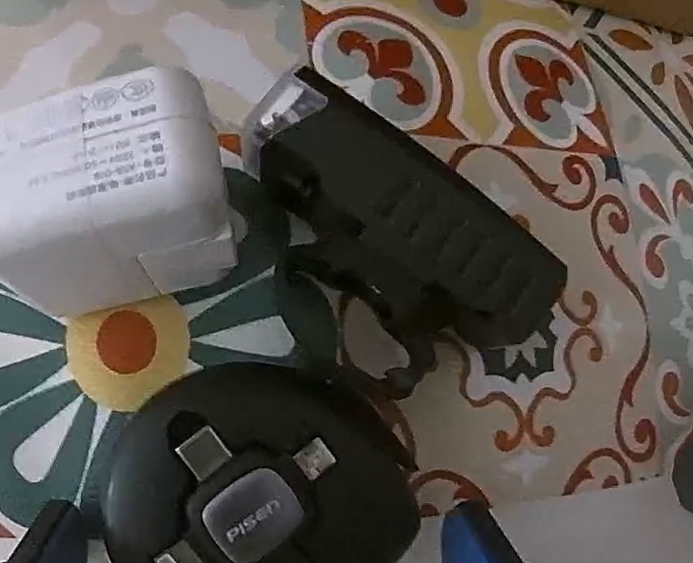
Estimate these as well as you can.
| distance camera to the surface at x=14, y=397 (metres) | 0.11 |
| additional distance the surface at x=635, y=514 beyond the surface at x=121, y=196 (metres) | 0.06 |
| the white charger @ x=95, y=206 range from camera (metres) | 0.08 |
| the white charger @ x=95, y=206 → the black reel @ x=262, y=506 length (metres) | 0.06 |
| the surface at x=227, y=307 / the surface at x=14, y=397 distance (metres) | 0.05 |
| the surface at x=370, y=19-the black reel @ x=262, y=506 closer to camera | black reel @ x=262, y=506 |
